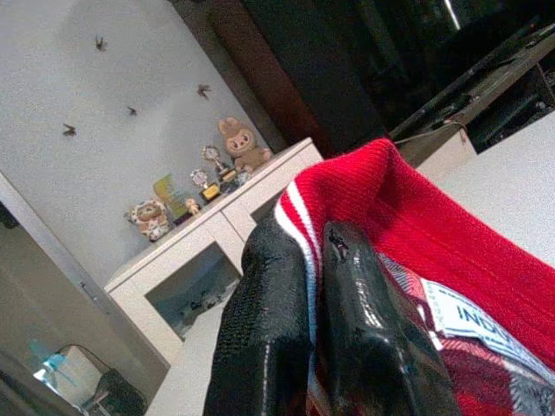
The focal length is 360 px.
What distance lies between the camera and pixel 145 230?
1.322m

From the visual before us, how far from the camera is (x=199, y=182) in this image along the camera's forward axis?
1391 millimetres

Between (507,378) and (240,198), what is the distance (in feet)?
3.372

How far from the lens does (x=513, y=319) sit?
0.110 m

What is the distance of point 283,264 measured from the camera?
7.0cm

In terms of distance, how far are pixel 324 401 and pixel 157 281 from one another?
1.018 metres

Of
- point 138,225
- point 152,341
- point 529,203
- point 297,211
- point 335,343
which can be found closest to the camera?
point 335,343

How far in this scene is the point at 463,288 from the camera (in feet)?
0.365

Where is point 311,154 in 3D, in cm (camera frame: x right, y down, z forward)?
(11.5, -17.9, 118.5)

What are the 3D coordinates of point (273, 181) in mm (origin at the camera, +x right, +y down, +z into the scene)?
(-11, -84, 1137)

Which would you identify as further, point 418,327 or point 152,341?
point 152,341

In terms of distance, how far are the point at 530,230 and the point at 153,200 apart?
1234mm

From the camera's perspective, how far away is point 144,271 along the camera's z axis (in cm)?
100.0

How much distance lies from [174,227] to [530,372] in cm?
132.6

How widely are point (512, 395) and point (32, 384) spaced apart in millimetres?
1466

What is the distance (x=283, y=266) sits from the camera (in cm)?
6.9

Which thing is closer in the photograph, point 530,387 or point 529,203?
point 530,387

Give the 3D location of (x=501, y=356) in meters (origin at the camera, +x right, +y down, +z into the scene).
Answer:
(0.058, 0.039, 0.091)

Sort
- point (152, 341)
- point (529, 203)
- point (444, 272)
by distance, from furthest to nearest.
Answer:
point (152, 341) > point (529, 203) > point (444, 272)

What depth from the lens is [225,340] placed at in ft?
0.202

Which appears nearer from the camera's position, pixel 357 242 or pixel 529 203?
pixel 357 242

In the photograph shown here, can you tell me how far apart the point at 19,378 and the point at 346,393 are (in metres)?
1.454

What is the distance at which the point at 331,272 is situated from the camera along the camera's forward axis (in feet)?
0.233
